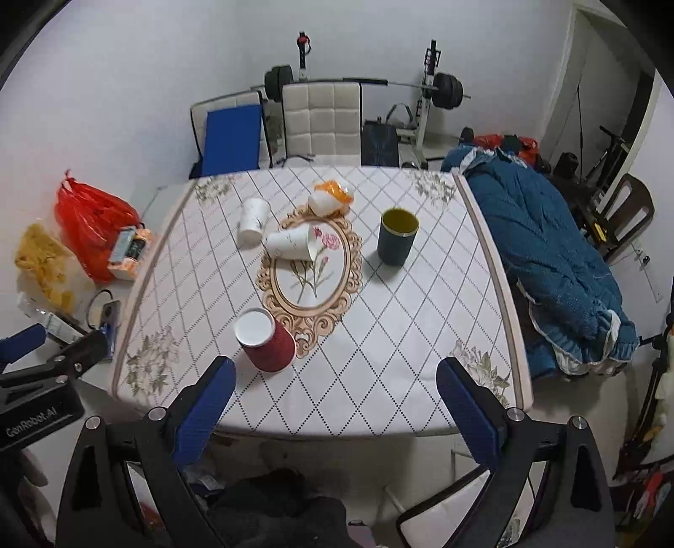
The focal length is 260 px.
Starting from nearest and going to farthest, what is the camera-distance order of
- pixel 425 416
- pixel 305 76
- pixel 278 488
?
pixel 425 416
pixel 278 488
pixel 305 76

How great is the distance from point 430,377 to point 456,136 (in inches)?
105.72

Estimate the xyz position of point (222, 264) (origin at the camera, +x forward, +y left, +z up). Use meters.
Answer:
(0.556, 0.257, 0.051)

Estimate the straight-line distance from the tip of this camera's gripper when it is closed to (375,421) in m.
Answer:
0.32

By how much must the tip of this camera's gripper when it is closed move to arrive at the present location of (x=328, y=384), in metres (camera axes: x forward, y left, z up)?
(0.292, 0.011, -0.130)

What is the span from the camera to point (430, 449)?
0.94m

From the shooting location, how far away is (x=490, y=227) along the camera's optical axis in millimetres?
1247

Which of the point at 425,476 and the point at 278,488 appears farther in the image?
the point at 425,476

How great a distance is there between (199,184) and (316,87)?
0.80m

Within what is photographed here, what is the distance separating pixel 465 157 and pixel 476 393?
186.5 cm

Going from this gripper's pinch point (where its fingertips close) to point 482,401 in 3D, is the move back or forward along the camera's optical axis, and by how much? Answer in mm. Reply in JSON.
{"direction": "back", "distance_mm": 50}

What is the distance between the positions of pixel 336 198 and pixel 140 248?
0.53m

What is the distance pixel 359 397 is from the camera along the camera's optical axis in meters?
0.41

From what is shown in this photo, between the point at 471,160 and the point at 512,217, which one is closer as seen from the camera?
the point at 512,217

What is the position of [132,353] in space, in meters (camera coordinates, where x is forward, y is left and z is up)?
(0.439, 0.454, -0.150)

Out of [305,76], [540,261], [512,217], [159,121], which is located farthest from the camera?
[305,76]

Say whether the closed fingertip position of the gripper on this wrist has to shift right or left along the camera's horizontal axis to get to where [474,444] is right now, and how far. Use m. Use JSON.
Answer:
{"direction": "right", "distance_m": 0.052}

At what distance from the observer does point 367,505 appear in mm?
815

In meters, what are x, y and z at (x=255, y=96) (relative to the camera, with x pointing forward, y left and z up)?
(1.015, 0.398, 0.963)

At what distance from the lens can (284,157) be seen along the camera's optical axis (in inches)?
51.75

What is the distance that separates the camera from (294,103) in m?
1.07

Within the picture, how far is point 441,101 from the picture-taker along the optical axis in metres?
1.55

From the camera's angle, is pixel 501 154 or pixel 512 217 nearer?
pixel 512 217

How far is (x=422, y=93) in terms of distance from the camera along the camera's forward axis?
1618 millimetres

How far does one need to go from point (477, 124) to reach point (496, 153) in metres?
1.01

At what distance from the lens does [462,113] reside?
6.302 ft

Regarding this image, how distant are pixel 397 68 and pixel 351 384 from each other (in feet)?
7.83
